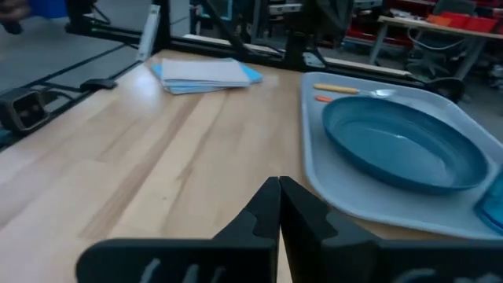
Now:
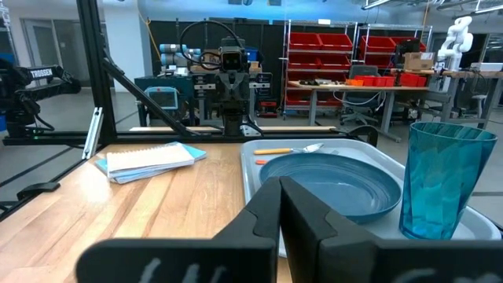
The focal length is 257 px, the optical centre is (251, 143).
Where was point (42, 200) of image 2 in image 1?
[102, 96]
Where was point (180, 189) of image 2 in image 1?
[233, 111]
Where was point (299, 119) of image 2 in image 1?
[356, 54]
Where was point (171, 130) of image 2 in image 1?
[228, 44]
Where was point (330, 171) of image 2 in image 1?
[400, 125]
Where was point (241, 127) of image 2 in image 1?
[304, 54]
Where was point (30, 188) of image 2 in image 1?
[91, 82]
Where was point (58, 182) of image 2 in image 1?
[115, 81]
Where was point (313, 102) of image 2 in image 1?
[379, 37]
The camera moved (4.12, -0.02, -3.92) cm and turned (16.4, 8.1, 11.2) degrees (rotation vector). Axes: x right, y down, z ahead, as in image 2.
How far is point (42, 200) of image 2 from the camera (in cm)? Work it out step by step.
Match in image 1: (102, 96)
Lens distortion: small
Without the rotation = (102, 96) rotated by (-16.4, -8.1, -11.2) degrees = (48, 206)
Shift in x = 48 - 42 = 6 px, too small to triangulate
Depth ~ 43.0 cm
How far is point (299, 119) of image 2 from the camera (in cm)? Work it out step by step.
Match in image 1: (356, 54)
Lens distortion: small
Without the rotation = (356, 54) rotated by (-16.4, -8.1, -11.2) degrees = (300, 119)
Shift in x = 300 - 299 = 1 px, too small to triangulate
Depth ~ 393.5 cm
